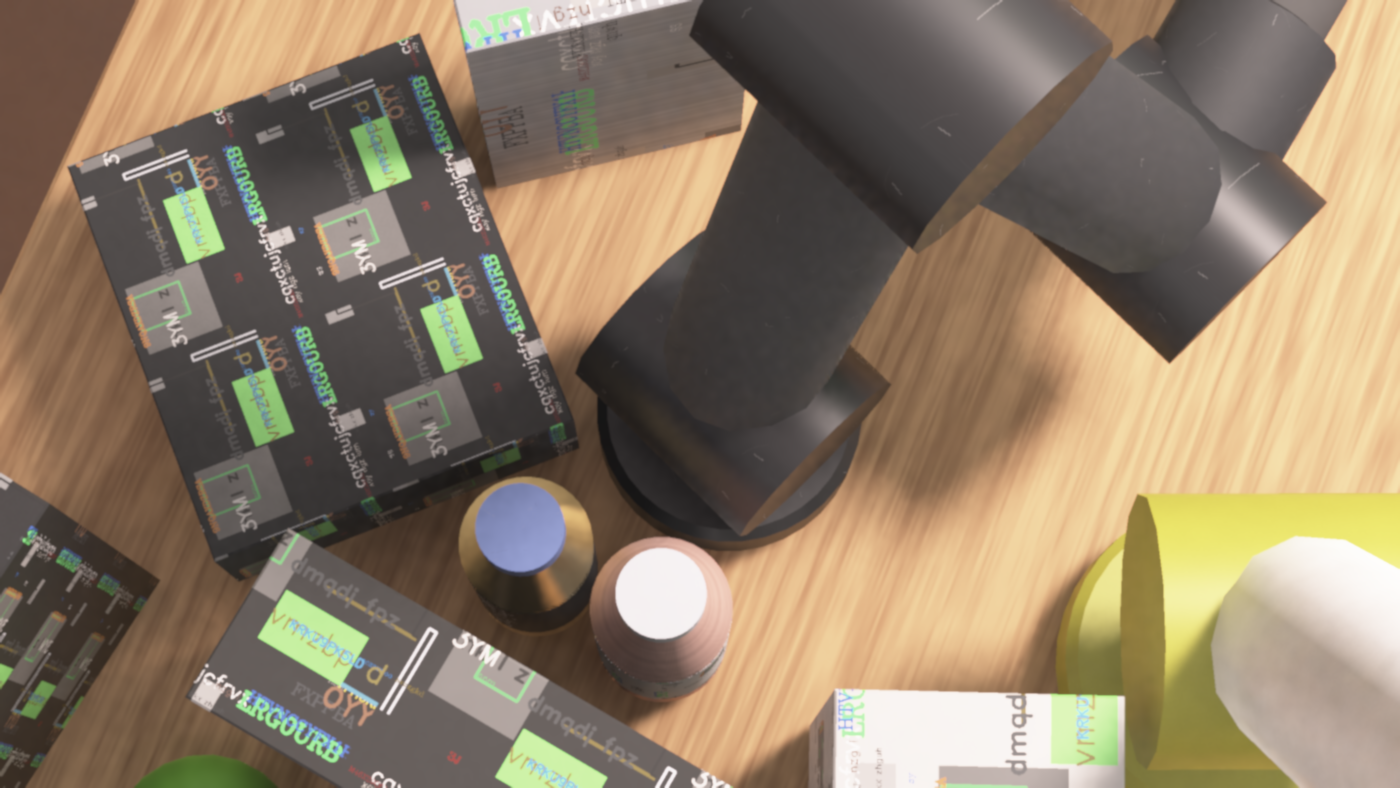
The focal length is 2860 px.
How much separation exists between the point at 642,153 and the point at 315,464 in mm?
187

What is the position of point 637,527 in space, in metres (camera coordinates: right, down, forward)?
(-0.024, 0.051, 1.093)

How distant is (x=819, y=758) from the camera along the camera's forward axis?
1.001m

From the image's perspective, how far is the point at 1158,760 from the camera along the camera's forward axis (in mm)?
930

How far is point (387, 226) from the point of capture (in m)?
1.050

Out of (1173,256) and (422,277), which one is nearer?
(1173,256)

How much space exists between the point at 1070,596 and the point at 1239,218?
0.214 metres

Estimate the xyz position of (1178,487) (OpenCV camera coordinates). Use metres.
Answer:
(0.184, 0.036, 1.098)

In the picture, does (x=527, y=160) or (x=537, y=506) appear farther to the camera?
(x=527, y=160)

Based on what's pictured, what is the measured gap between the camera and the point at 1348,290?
1.113m

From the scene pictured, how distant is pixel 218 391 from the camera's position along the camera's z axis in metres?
1.038

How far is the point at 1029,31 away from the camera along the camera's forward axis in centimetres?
72.0

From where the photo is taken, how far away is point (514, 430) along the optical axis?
1.037 m

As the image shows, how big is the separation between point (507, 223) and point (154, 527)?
179mm

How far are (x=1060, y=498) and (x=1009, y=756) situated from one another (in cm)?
20.2

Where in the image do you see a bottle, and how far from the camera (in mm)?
(661,618), 944 mm

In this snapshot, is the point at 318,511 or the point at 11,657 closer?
the point at 11,657

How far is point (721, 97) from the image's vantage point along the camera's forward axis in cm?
106.9
